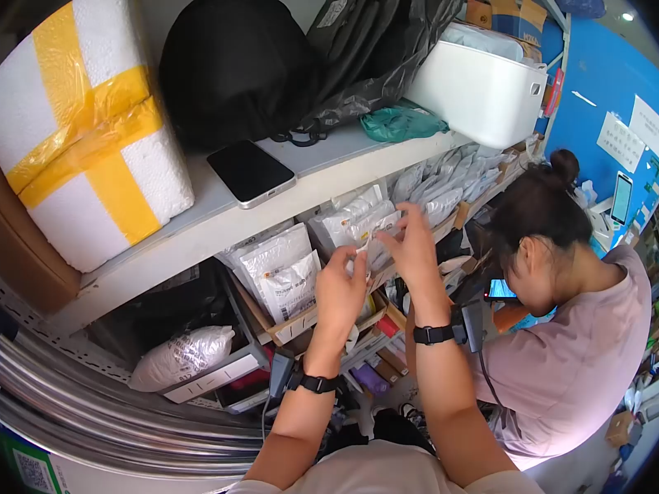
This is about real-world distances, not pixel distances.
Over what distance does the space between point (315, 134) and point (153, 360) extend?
0.415m

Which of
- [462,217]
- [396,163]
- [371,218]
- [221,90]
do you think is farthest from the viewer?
[462,217]

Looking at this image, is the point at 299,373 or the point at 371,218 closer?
the point at 299,373

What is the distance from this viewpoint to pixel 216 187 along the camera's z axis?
0.272m

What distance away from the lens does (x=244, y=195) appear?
0.814 ft

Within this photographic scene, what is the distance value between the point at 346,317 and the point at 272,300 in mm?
121

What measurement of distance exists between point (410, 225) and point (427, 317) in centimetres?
13.7

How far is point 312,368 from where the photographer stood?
0.325m

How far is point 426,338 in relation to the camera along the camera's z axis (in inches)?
12.52

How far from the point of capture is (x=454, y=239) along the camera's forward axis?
75.3 cm

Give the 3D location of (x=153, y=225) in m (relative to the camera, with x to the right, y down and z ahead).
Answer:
(-0.192, -0.022, 0.229)

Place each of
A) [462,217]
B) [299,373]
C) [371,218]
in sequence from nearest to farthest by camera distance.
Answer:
1. [299,373]
2. [371,218]
3. [462,217]

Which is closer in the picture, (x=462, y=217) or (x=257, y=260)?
(x=257, y=260)

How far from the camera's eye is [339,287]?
1.133ft

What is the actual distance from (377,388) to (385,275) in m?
1.014

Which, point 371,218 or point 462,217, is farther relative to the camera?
point 462,217

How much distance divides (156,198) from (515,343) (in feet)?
1.597

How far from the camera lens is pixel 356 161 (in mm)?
308

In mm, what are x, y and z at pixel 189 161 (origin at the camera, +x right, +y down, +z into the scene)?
(-205, -125, 314)

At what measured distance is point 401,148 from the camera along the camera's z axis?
0.337 metres

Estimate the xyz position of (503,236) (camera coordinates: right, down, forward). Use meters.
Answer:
(0.316, -0.017, 0.381)

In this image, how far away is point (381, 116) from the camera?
291 millimetres

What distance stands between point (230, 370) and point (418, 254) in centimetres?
35.2
